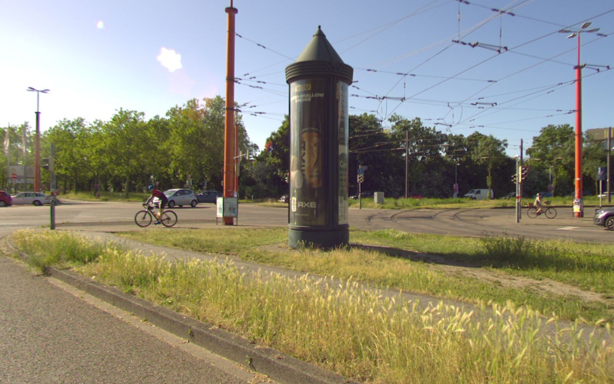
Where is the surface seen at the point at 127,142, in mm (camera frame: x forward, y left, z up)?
(66951, 27206, 7303)

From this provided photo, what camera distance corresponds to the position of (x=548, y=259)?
802cm

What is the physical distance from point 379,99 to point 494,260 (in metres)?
10.3

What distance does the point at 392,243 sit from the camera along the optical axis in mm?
12043

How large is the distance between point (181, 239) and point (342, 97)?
6.66m

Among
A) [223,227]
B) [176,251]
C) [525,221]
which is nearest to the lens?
[176,251]

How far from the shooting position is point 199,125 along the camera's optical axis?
8004 centimetres

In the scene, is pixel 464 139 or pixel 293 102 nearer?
pixel 293 102

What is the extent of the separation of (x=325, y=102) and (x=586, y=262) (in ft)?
20.4

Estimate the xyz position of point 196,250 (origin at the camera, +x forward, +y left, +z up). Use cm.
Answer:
(1056, 265, -136)

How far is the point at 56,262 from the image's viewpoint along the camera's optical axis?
27.5ft

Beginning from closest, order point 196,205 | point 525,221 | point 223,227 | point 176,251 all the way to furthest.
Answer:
point 176,251, point 223,227, point 525,221, point 196,205

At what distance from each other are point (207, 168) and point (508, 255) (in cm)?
6782

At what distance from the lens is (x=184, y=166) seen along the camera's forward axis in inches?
2858

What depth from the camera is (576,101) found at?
2865 cm

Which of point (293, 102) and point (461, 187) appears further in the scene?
point (461, 187)

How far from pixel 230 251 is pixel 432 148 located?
232ft

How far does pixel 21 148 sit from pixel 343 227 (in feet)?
192

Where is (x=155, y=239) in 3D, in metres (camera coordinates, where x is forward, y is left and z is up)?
(12.93, 4.42, -1.35)

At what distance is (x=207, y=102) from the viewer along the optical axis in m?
77.2

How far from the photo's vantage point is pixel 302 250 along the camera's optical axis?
1016cm

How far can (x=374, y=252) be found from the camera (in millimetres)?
8997

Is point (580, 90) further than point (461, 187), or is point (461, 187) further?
point (461, 187)
